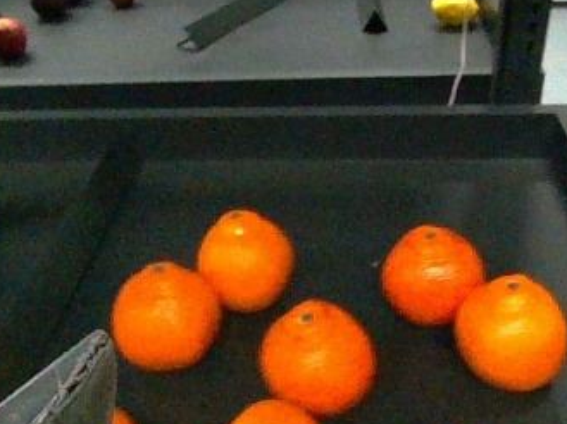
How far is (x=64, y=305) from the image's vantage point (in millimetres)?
729

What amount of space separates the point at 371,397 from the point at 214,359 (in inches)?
5.96

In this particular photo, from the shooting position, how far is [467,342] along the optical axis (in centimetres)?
56.8

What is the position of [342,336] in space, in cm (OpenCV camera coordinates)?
(4.7, 10.0, 54.8)

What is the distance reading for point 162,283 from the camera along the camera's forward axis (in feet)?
2.021

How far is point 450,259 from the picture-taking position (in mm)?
617

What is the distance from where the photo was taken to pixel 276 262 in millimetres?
662

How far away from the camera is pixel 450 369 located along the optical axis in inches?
23.60

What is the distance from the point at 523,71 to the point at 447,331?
0.409 meters

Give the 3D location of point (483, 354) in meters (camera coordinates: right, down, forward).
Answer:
(0.164, 0.117, 0.552)

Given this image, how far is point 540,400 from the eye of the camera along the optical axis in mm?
562

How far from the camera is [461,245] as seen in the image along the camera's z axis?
2.085 ft

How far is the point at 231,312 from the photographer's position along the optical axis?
0.683 metres

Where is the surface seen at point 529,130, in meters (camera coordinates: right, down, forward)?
(0.322, -0.107, 0.873)
